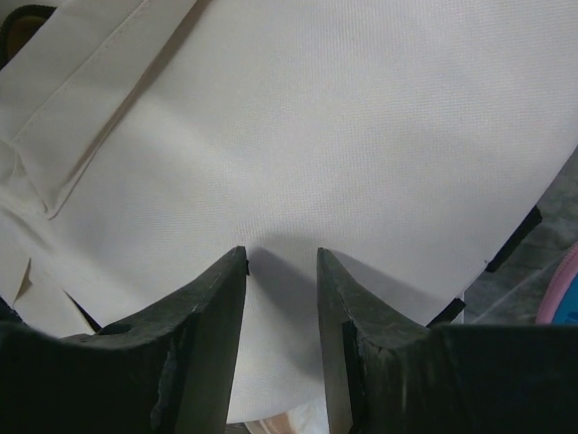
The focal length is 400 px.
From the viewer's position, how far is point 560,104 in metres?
0.129

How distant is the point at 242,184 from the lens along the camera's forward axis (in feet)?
0.557

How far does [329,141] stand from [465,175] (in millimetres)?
52

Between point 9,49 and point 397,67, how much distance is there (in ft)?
0.521

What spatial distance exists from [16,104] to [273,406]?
173 mm

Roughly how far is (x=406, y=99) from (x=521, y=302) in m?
0.134

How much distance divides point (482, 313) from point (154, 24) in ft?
0.708

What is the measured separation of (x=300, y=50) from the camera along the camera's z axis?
6.26 inches

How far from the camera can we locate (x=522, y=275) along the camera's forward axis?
0.672 ft

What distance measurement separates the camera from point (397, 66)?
14.5 cm

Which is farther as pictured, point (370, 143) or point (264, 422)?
point (264, 422)

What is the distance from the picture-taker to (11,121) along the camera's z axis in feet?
0.584

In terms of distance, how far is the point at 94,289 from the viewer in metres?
0.204

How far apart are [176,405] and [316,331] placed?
0.102 meters

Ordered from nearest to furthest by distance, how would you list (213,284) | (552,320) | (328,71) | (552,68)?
(213,284) < (552,68) < (328,71) < (552,320)

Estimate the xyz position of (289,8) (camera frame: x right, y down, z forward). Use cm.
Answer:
(0.0, -8.5, 16.0)

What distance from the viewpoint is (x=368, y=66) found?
0.488ft

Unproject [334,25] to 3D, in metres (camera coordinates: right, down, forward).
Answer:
(0.018, -0.075, 0.153)

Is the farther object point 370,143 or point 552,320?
point 552,320

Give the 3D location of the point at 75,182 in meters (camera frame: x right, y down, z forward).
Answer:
(-0.109, -0.018, 0.202)

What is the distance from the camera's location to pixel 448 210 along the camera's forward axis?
0.467ft

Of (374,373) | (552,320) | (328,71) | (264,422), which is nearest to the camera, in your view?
(374,373)
